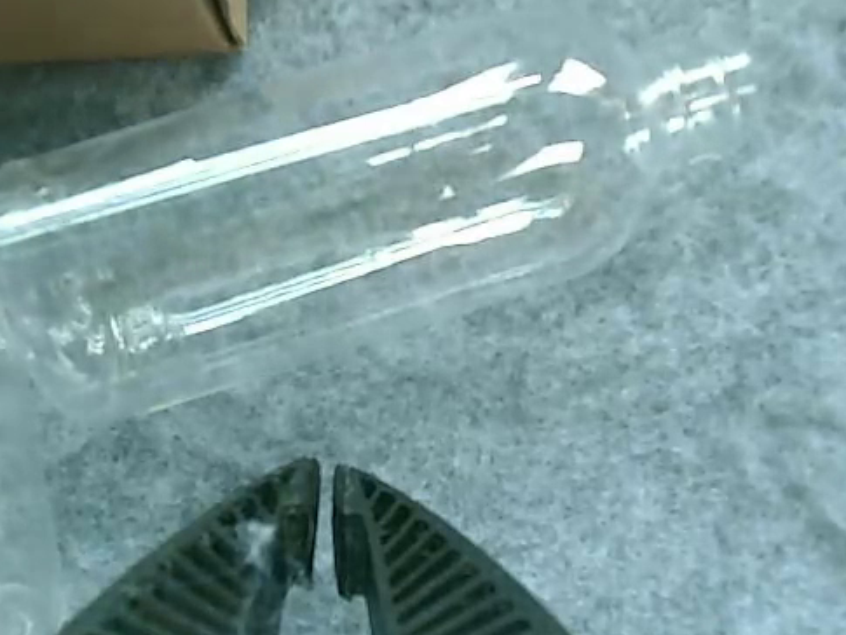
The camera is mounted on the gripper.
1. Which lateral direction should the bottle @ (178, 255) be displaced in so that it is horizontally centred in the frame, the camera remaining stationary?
right
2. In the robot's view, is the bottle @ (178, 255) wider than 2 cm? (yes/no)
yes
